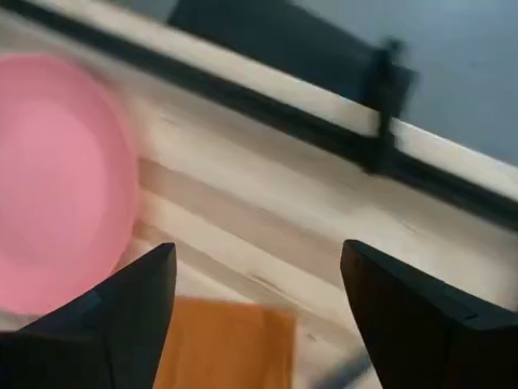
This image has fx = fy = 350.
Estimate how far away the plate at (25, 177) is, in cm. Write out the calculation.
Physical span ≈ 25.9 cm
Opposite edges: (29, 54), (29, 314)
Apparent span = 314 − 54 = 260 px
Depth = focal length × physical span / apparent span = 350 × 25.9 / 260 = 34.9 cm
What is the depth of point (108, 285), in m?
0.073
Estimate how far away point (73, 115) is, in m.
0.331
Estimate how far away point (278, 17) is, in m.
0.294
